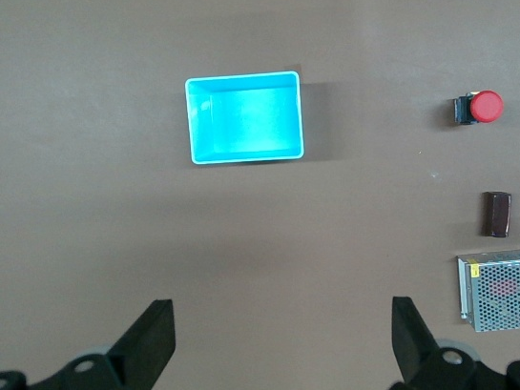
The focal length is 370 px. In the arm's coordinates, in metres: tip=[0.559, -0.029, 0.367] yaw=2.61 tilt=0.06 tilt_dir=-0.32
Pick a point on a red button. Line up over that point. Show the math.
Red button: pixel (487, 105)
Spot straight below the gripper: (316, 183)
Offset right in the image ≈ 0.211 m
Offset up in the image ≈ 0.104 m
Image right, in the arm's axes = (cos(yaw), sin(yaw)) = (cos(2.61), sin(2.61)) = (-0.862, 0.507)
Image up, in the arm's axes = (-sin(yaw), cos(yaw)) = (-0.507, -0.862)
Move = offset right · image right + offset up · image up = 0.211 · (-0.862, 0.507) + 0.104 · (-0.507, -0.862) = (-0.235, 0.017) m
Goal = tip + move = (0.559, -0.029) + (-0.235, 0.017) = (0.324, -0.012) m
Length of the move = √((-0.235)² + 0.017²) = 0.236 m
Already lined up (within 0.02 m)? 0.236 ≥ 0.02, so no
